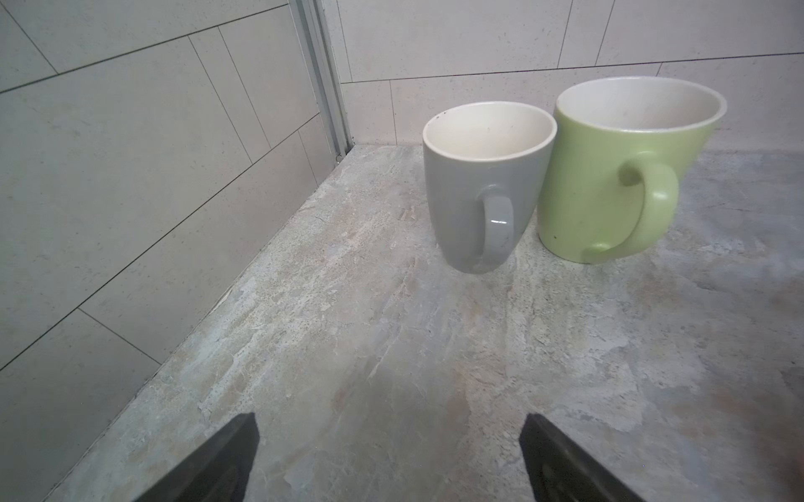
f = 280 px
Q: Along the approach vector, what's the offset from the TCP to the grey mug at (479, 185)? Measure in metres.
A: 0.101 m
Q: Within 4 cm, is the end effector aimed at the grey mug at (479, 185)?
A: No
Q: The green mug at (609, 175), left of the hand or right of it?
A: Right
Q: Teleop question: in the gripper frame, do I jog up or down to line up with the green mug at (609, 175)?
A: Up
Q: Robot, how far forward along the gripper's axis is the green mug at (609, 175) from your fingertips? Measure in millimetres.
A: 106 mm
